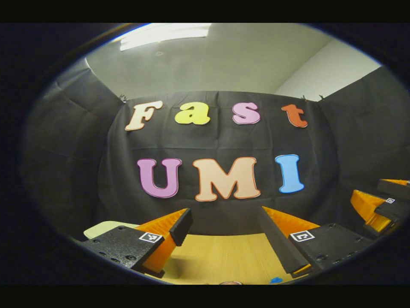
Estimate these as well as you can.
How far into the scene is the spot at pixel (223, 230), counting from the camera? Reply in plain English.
The spot at pixel (223, 230) is at a depth of 0.677 m.
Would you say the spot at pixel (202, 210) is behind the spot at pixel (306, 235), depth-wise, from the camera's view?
Yes.
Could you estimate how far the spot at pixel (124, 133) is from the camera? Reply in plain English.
The distance from the camera to the spot at pixel (124, 133) is 0.917 m.
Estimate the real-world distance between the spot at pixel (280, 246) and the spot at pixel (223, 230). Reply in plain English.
The Euclidean distance from the spot at pixel (280, 246) to the spot at pixel (223, 230) measures 0.756 m.
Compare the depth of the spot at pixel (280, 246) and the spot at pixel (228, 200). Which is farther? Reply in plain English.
Measured from the camera, the farther of the spot at pixel (280, 246) and the spot at pixel (228, 200) is the spot at pixel (228, 200).
